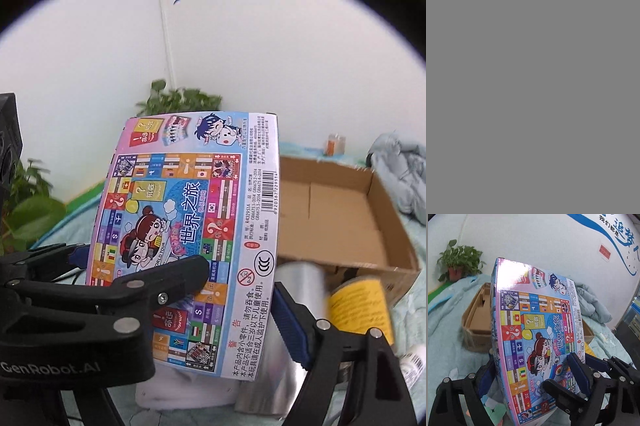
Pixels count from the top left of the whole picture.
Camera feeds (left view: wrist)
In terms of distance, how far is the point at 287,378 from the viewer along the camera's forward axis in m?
0.11

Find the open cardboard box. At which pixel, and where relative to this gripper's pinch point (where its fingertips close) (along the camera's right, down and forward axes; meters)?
[375, 210], offset (0.379, -0.056, 0.226)

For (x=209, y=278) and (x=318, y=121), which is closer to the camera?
(x=209, y=278)

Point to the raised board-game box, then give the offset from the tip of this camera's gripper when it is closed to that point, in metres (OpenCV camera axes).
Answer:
[188,236], offset (-0.010, -0.029, -0.004)

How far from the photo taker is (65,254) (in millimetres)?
135

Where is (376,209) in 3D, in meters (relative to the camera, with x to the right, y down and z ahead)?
(0.374, -0.013, 0.351)

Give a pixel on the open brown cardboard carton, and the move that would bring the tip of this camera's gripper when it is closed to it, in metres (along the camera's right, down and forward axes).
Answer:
(349, 210), offset (0.325, -0.054, 0.268)

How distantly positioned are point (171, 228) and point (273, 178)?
7.1cm

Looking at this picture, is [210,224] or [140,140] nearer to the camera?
[210,224]

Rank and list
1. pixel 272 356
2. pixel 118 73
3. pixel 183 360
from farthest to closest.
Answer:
pixel 118 73, pixel 272 356, pixel 183 360

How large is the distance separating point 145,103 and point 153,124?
0.93 m

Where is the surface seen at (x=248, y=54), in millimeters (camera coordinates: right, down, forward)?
(193, -812, 789)

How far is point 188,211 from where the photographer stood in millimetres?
127

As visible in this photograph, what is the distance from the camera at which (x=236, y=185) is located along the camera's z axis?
0.13 metres

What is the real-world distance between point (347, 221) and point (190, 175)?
1.260 feet

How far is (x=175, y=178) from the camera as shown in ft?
0.44

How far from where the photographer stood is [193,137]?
0.14 m

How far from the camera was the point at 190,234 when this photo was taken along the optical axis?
123 mm

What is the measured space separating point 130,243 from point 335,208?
1.444 ft

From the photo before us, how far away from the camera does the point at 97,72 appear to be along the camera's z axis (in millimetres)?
639
